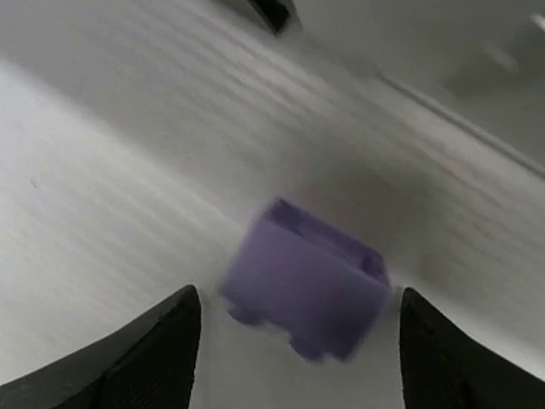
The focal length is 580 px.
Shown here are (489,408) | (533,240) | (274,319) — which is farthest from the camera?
(533,240)

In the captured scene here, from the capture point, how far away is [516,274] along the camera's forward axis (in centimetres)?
14.2

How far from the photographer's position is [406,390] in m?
0.13

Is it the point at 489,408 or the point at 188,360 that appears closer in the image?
the point at 489,408

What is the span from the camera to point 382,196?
14.4cm

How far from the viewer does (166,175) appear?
15.1 cm

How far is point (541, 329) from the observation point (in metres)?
0.14

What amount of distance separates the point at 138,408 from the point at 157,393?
1.1 centimetres

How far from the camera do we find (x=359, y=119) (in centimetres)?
14.3

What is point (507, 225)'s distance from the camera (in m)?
0.14

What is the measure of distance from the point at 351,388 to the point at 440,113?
0.246 feet

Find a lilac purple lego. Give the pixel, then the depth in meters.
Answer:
(304, 282), 0.116 meters

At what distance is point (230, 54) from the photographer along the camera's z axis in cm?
14.5

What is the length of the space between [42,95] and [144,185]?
1.33 inches

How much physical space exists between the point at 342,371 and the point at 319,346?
3.8 centimetres

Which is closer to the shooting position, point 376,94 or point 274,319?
point 274,319

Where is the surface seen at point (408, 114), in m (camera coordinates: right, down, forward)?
(0.033, -0.022, 0.141)

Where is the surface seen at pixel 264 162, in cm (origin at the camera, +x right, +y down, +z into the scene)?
(-0.2, -1.0, 14.7)
